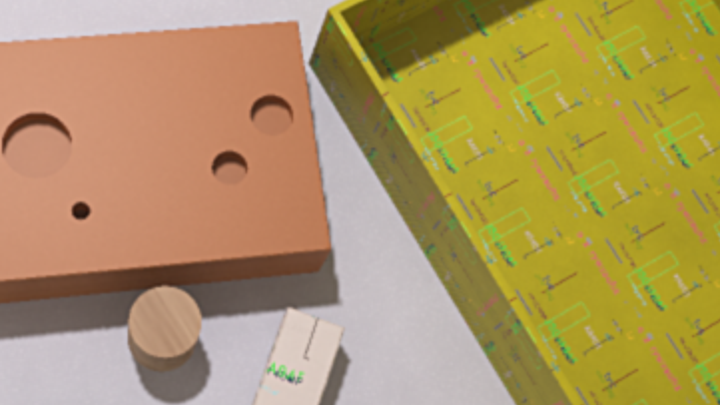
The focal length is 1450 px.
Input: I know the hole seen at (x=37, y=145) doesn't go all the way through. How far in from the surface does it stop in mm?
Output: 9 millimeters
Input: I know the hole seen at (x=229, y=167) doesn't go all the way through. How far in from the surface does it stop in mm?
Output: 9 millimeters
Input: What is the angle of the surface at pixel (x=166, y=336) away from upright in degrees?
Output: 90 degrees
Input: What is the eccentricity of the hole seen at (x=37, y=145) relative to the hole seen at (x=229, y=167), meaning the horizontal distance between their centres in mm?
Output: 85 millimeters
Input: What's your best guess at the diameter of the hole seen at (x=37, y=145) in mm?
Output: 31 millimeters
